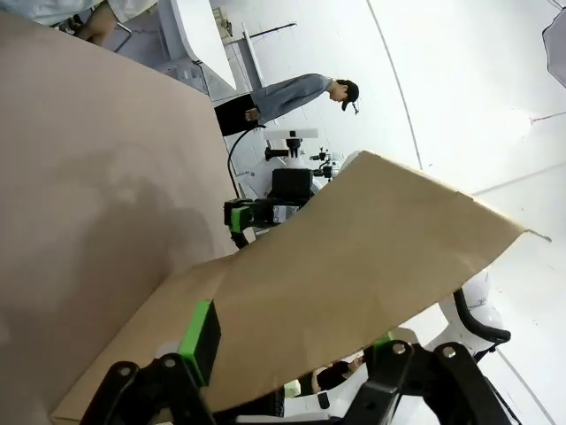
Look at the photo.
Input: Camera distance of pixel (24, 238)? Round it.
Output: about 0.16 m
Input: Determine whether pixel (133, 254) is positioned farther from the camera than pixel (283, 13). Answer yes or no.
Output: no
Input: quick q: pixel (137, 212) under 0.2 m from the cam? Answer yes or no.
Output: no
